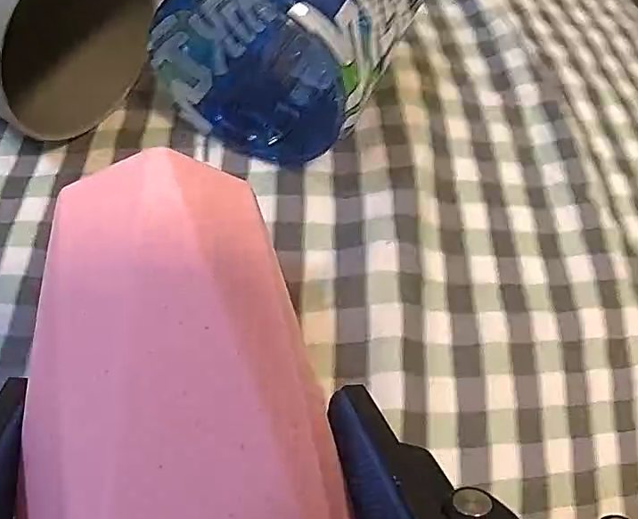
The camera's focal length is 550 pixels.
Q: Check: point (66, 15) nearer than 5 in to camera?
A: no
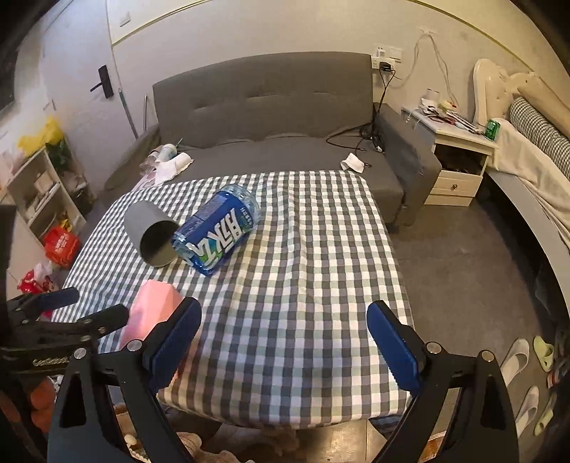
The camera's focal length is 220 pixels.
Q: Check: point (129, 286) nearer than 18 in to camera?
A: yes
